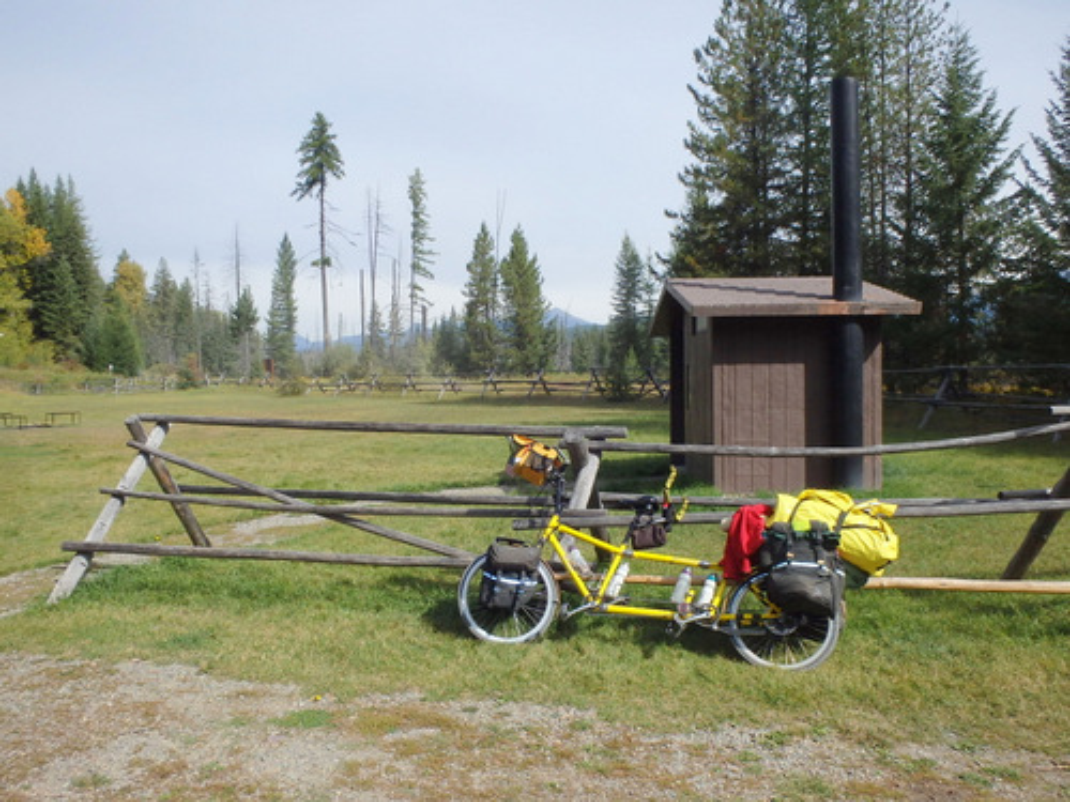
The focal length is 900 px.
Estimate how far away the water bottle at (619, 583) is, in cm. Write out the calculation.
Endpoints: (627, 562), (609, 599)
Real size ~ 24.3 cm
Size in the image = sqrt((627 - 609)**2 + (599 - 562)**2) = 41 px
Distance = focal length * real size / size in the image = 900 * 24.3 / 41 = 533.4 cm
